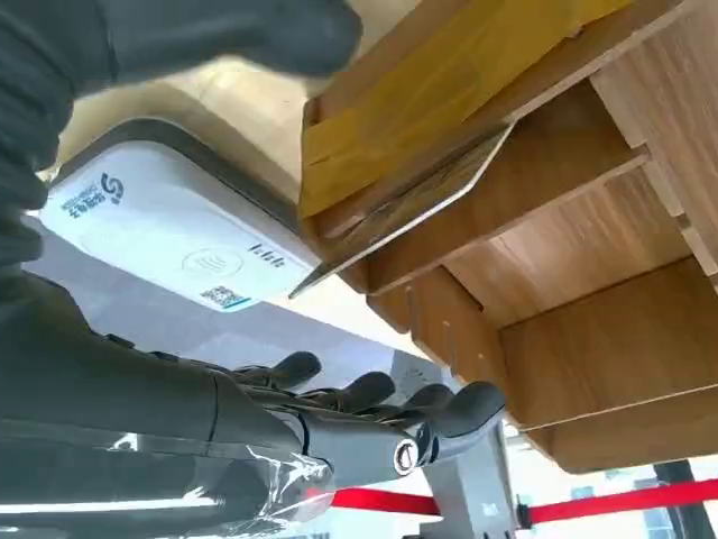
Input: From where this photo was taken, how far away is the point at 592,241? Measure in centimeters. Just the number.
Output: 19.0
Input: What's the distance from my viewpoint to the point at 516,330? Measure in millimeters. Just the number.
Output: 229
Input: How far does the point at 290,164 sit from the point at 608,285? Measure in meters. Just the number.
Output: 0.154
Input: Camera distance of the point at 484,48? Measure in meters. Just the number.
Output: 0.130
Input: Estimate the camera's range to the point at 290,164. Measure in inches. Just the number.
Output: 9.2
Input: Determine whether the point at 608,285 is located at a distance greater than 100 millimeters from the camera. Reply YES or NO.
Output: YES
